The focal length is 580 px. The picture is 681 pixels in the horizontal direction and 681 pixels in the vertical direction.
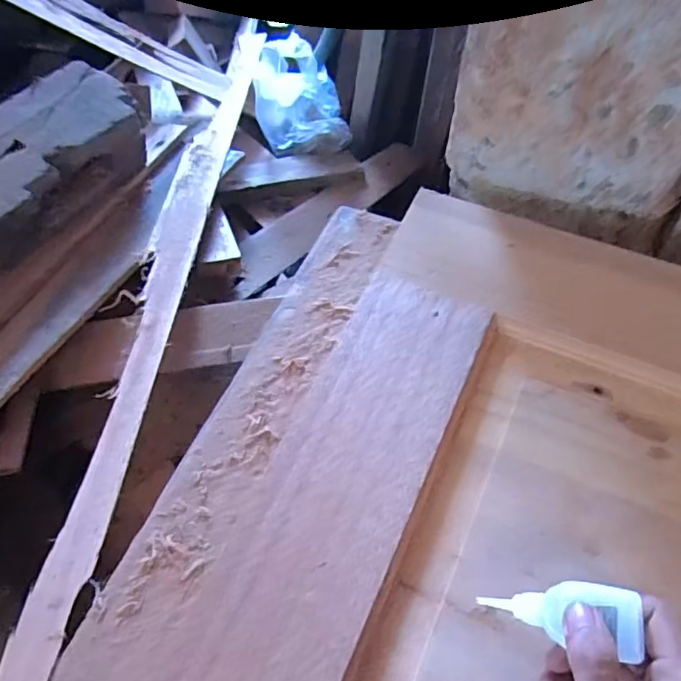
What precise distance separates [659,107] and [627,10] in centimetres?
8.3

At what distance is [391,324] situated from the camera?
450mm

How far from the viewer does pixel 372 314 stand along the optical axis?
0.456 meters

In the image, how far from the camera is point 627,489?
389 mm

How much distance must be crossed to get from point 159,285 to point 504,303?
1.148 ft

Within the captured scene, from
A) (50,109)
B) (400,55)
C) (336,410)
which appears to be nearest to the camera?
(336,410)

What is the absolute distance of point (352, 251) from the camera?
0.534 m

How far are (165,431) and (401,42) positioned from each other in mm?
669

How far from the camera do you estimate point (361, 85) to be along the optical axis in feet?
3.116

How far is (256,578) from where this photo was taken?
1.180ft

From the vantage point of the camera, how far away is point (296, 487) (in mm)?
389

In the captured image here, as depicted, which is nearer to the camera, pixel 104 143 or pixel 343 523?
pixel 343 523

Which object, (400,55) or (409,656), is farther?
(400,55)

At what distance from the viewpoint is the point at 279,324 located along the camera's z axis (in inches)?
19.64

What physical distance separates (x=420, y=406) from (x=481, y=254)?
0.151 metres

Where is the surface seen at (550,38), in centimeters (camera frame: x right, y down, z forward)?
(15.4, -22.2, 42.4)

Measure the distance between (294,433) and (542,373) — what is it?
7.51 inches

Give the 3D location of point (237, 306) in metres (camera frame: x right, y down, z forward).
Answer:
(-0.109, -0.036, 0.616)

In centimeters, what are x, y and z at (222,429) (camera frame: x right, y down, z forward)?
(-9.2, 6.9, 45.1)

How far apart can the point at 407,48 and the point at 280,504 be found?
0.758m

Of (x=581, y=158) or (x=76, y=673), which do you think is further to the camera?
(x=581, y=158)

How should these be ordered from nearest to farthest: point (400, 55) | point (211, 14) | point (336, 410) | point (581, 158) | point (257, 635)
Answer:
1. point (257, 635)
2. point (336, 410)
3. point (581, 158)
4. point (400, 55)
5. point (211, 14)

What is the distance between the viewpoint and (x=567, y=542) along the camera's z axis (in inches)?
14.64
